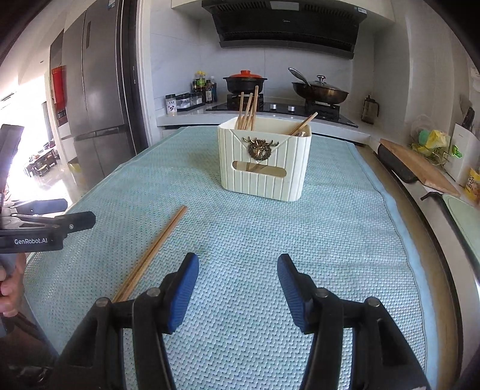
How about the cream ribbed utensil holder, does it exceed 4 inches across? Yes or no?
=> Yes
